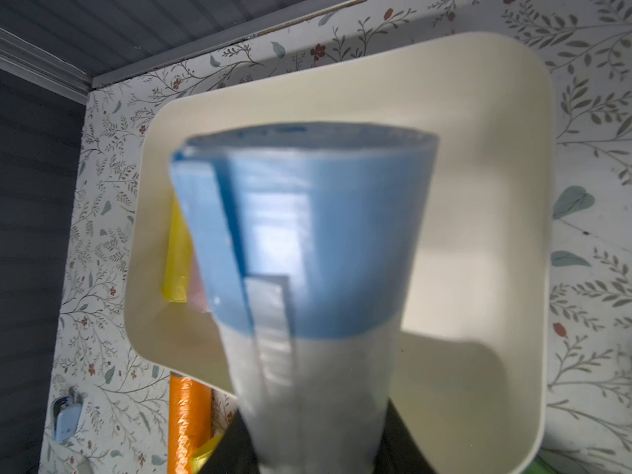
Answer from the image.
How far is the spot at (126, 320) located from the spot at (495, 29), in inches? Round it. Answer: 17 in
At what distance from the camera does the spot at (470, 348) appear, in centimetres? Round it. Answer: 22 cm
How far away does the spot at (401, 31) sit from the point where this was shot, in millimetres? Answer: 258 mm
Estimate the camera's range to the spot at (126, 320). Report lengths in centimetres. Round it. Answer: 29 cm
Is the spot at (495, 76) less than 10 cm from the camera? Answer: no
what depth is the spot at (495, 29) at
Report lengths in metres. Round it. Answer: 0.22 m
